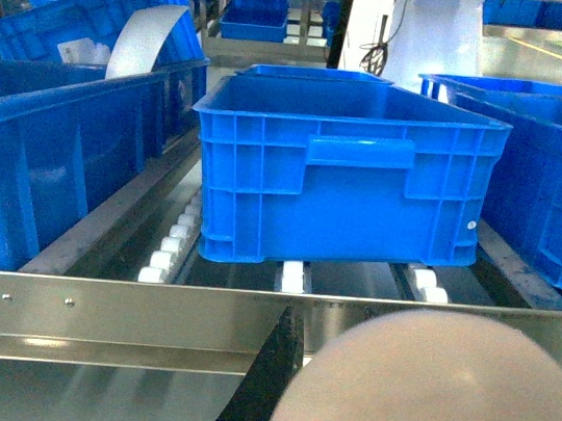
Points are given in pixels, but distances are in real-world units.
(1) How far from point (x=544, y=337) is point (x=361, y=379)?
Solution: About 39.8 cm, straight-line.
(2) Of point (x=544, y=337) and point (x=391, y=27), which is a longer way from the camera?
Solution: Looks like point (x=391, y=27).
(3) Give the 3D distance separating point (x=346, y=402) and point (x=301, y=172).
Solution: ~35.4 cm
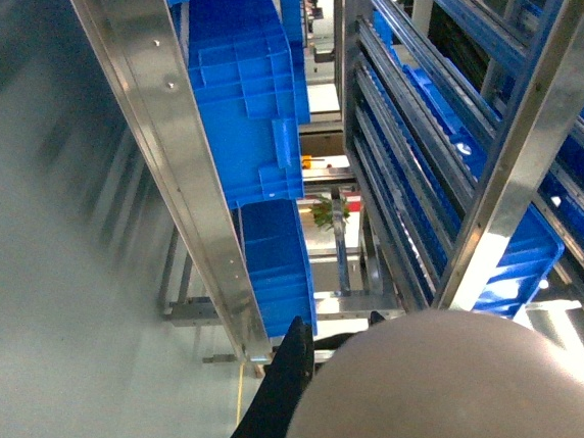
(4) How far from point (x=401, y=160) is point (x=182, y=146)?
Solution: About 78.2 cm, straight-line.
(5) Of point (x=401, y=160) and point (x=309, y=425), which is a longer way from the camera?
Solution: Looks like point (x=401, y=160).
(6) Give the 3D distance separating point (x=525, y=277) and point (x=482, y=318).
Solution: ~102.8 cm
